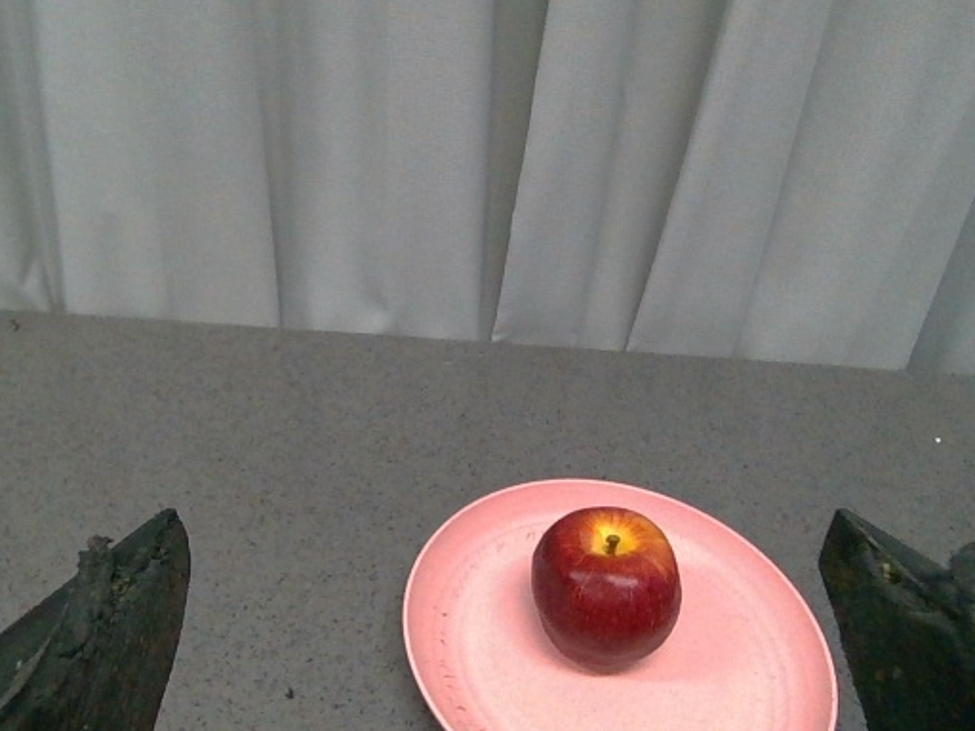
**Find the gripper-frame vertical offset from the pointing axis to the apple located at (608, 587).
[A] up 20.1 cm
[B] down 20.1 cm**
B

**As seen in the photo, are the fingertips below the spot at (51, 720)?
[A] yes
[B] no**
B

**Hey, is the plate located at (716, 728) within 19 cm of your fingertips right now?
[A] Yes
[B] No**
B

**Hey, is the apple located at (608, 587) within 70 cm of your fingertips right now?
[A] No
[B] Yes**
B

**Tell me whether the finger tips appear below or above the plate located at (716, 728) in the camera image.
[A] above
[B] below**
A

